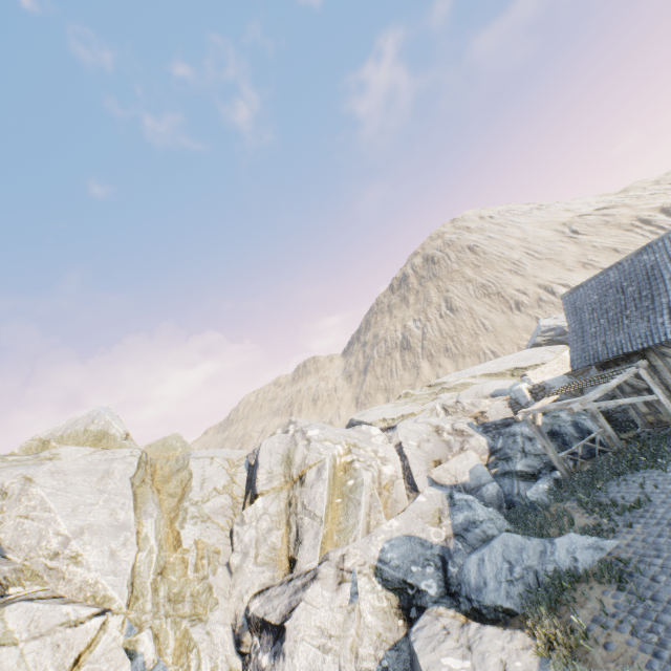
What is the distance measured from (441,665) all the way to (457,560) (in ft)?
12.3

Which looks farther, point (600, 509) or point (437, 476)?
point (437, 476)

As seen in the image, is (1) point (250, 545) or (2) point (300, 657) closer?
(2) point (300, 657)

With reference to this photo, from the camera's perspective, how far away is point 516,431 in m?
16.4

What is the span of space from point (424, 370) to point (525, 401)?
171ft

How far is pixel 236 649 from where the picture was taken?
10.3 meters

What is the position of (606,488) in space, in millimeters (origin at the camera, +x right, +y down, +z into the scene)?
(8905, 5012, 11023)

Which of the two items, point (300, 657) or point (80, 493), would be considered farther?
point (80, 493)

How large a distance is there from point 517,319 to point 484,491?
56.6m

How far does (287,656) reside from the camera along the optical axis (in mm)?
9109

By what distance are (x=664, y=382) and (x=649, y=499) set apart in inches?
190

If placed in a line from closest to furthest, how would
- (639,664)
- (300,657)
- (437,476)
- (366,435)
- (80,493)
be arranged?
(639,664), (300,657), (80,493), (437,476), (366,435)

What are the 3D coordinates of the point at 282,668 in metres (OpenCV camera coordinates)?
(-1.42, 8.90, 8.97)

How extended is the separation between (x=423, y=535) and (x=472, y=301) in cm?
7070

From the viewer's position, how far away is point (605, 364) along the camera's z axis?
13414 millimetres

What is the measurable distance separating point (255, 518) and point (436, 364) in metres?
61.0

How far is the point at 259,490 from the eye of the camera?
1498cm

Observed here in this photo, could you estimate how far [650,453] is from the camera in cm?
1166

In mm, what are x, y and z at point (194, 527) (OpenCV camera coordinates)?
(-5697, 7773, 13555)

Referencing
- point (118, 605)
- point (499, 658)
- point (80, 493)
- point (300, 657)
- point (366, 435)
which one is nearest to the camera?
point (499, 658)

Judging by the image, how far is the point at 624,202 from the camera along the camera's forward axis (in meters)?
71.7

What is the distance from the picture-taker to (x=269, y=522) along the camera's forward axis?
1356 cm

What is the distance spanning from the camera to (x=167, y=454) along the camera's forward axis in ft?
71.4
